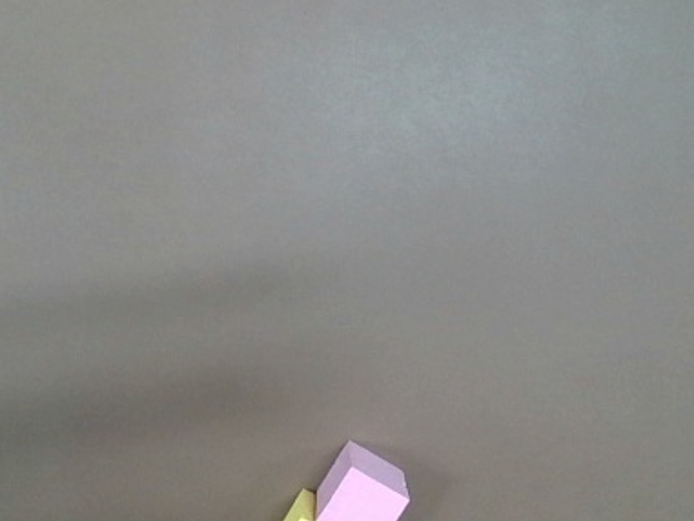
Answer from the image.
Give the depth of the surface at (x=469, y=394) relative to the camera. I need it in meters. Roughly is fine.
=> 0.65
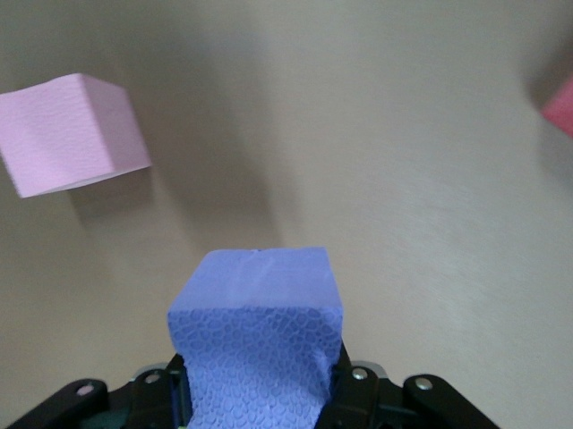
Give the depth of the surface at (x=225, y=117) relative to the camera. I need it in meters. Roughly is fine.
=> 0.26
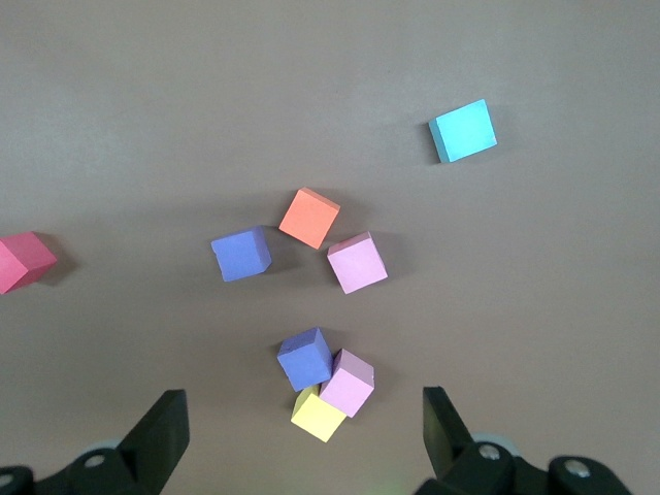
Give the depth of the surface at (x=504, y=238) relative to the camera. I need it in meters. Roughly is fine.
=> 0.57
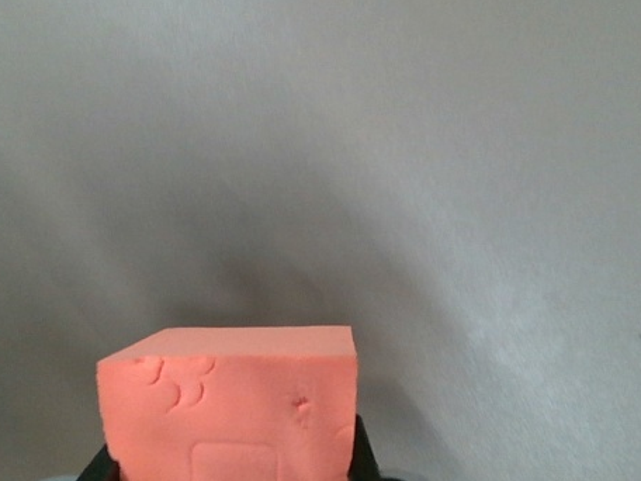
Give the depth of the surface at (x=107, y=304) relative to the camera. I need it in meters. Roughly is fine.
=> 0.23
